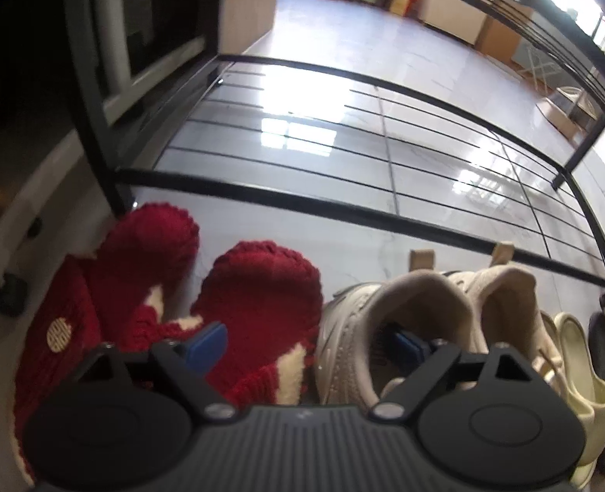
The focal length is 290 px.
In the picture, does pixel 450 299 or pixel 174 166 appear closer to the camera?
pixel 450 299

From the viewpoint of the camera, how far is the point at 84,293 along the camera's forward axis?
6.88 inches

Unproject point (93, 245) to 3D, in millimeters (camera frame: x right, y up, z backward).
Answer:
(-211, 3, -233)

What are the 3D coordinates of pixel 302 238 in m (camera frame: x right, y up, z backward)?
(0.000, 0.007, -0.275)

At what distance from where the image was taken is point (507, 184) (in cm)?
41.0

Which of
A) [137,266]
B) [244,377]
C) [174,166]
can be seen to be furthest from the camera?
[174,166]

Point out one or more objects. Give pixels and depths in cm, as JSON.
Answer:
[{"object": "beige sneaker", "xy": [380, 321], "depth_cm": 14.5}]

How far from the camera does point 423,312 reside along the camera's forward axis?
154 mm

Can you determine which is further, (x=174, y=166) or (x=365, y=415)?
(x=174, y=166)

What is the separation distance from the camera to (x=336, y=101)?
0.44 metres

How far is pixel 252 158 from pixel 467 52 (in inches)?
72.97

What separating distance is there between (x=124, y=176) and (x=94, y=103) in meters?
0.08

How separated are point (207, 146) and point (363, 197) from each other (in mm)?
201

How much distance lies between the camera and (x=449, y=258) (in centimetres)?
29.3

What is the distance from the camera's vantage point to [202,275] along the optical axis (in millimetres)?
237

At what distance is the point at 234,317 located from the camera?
20.1 cm

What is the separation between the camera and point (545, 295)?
0.949 ft

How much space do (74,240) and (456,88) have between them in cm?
94.1
